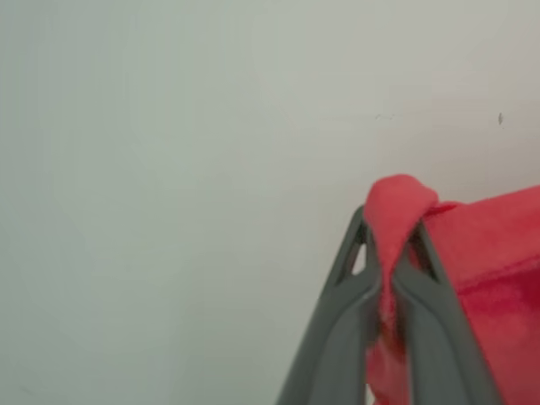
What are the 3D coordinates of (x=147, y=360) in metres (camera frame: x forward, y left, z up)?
(0.437, 0.104, -0.139)

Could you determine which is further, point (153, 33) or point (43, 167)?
point (43, 167)

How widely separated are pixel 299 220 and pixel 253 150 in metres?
0.064

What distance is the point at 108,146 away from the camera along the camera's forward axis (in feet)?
1.020

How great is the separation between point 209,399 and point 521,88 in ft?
1.312

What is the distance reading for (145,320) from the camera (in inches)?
15.92

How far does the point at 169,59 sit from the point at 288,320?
0.749ft

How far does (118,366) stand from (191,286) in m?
0.129

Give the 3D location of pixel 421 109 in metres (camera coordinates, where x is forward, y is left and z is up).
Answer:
(0.265, -0.095, 0.058)

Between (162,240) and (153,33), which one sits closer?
(153,33)

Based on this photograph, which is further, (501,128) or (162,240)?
(162,240)

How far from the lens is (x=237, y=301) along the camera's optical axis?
0.379 m

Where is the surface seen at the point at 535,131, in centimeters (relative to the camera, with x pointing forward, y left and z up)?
(26.2, -17.6, 4.6)

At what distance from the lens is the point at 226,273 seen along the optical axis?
363mm

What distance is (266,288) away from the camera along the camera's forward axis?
36.7cm

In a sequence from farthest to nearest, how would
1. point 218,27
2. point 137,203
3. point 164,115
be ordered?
point 137,203
point 164,115
point 218,27

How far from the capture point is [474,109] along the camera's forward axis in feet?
0.852

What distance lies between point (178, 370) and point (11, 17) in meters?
0.314

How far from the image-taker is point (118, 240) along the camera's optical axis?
356 mm

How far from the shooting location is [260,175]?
30.9cm

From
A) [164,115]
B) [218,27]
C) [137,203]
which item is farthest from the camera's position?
[137,203]

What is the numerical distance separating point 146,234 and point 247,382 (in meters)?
0.186

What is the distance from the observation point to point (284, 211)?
0.323m
